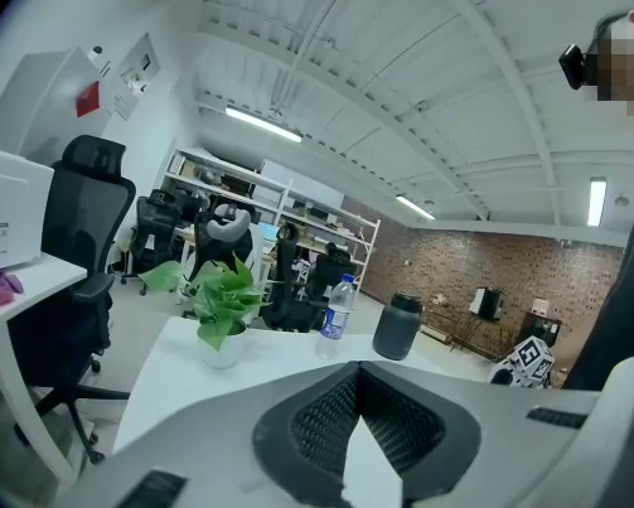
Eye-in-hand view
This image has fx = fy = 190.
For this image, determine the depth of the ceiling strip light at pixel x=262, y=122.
234 cm
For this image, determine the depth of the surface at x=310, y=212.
393 cm
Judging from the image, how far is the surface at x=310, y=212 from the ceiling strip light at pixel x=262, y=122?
194 cm
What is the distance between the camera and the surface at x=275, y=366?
40 cm
